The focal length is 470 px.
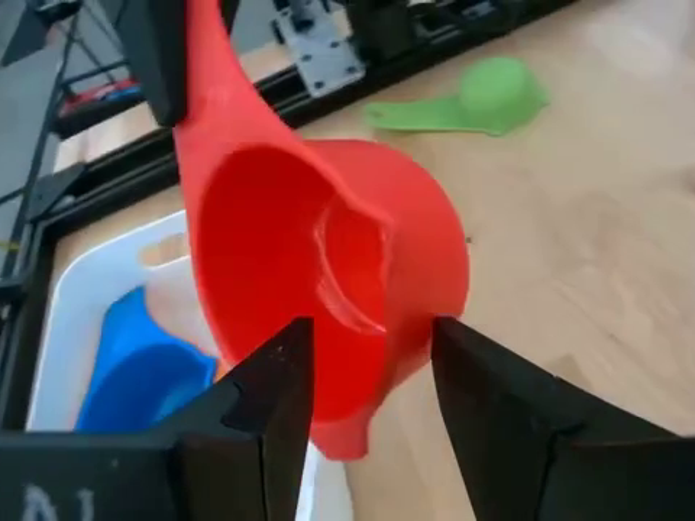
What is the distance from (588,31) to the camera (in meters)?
0.387

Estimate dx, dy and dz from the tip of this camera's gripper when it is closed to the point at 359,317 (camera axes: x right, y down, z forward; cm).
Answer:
(-0.2, -0.3, 2.9)

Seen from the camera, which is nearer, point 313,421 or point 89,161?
point 313,421

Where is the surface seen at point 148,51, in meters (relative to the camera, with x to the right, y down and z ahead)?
(-0.052, -0.055, 0.120)

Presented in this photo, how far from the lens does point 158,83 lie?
0.121 meters

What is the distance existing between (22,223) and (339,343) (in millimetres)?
2427

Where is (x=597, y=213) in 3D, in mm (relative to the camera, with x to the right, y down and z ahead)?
(150, -28, 288)

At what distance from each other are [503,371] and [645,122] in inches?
12.39

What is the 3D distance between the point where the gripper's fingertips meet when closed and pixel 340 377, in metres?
0.018

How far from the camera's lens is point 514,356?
8.4cm

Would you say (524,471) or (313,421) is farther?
(313,421)

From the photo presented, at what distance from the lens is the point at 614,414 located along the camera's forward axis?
6.4cm

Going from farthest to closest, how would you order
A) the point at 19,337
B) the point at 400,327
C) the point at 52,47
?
the point at 52,47, the point at 19,337, the point at 400,327

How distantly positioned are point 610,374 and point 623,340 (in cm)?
2.0

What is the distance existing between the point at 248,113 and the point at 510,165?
262 mm

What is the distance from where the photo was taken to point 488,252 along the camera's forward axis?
0.294m

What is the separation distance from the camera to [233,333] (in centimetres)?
13.6

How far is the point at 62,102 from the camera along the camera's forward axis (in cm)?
176.1

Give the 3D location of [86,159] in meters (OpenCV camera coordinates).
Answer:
(-0.286, -0.110, 0.499)

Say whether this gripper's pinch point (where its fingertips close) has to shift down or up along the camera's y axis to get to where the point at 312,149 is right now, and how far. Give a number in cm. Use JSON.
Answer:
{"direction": "up", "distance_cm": 4.3}

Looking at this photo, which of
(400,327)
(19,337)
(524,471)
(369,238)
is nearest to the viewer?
(524,471)

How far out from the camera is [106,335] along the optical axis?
0.875ft

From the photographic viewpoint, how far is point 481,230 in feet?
0.999

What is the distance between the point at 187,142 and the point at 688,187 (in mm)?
288

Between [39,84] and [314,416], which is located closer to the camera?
[314,416]

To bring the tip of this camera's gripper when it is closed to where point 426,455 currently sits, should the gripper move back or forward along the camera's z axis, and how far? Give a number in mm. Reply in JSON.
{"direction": "forward", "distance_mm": 125}

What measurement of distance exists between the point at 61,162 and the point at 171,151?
18.5cm
